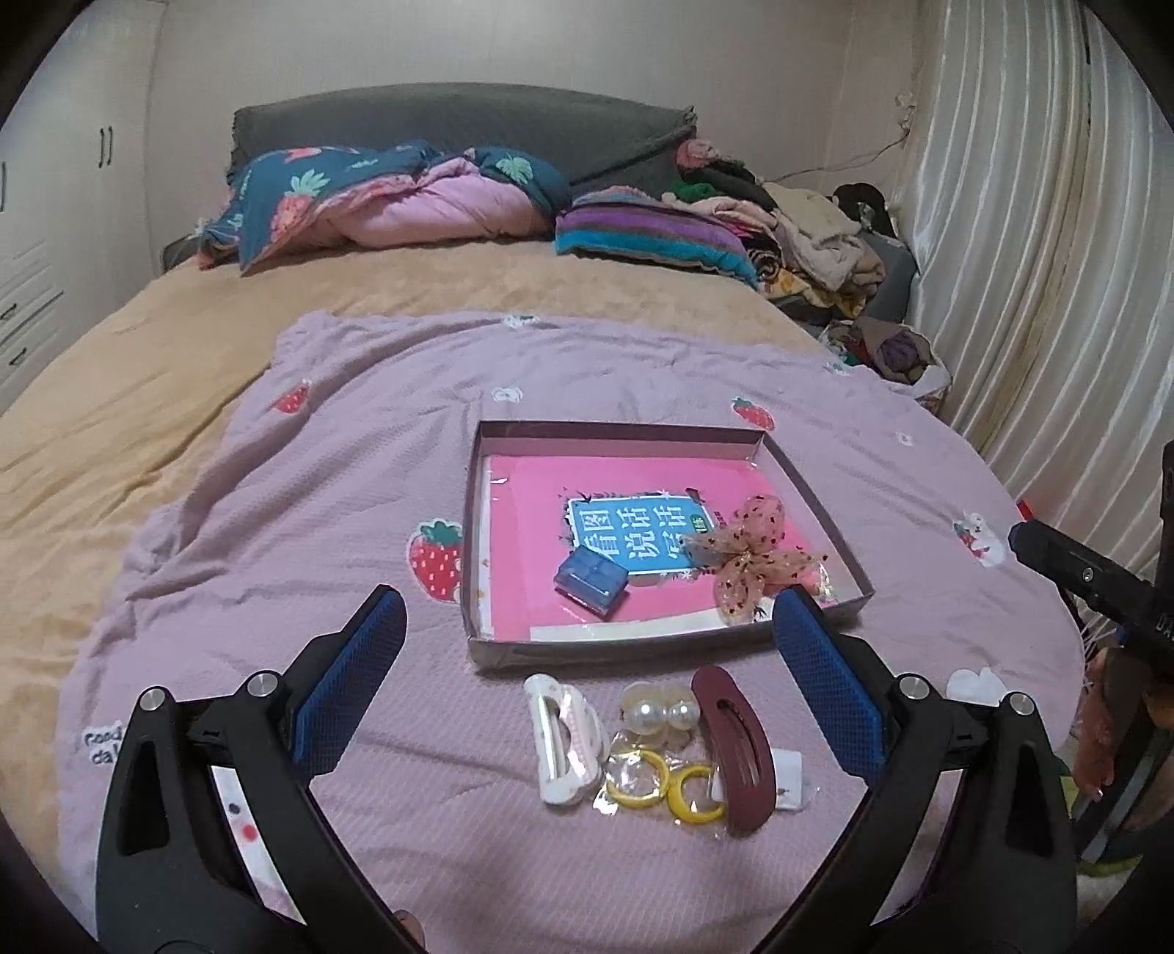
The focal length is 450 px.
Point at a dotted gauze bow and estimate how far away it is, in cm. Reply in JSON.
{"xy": [749, 562], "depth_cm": 33.2}
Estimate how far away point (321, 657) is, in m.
0.074
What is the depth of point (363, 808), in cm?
16.9
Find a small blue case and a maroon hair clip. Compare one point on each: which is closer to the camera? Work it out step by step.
Small blue case: pixel (589, 582), depth ≈ 29.5 cm
Maroon hair clip: pixel (738, 749), depth ≈ 20.4 cm
Compare the depths: 20.4 < 29.5
Closer to the camera: maroon hair clip
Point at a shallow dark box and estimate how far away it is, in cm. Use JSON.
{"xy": [624, 430], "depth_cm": 43.9}
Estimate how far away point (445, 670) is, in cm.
25.2
